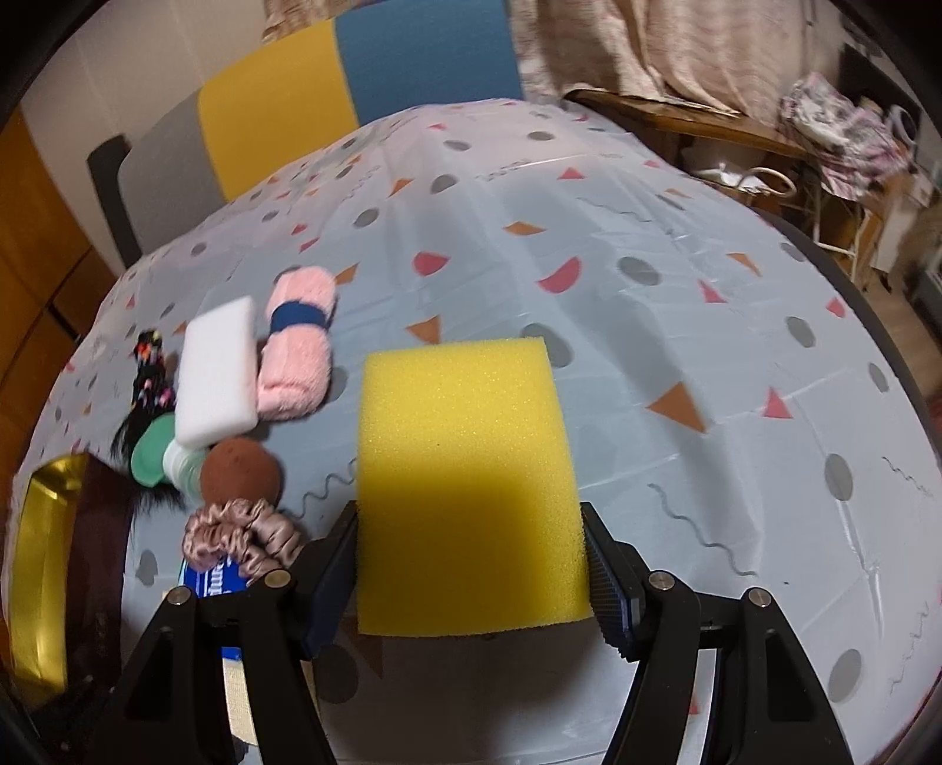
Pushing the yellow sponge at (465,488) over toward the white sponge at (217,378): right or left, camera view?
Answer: left
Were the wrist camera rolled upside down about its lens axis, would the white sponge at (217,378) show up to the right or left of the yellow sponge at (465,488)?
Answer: right
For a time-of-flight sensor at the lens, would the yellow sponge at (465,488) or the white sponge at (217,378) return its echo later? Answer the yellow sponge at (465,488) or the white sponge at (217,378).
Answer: the white sponge
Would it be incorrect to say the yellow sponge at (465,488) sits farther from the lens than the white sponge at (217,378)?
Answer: yes
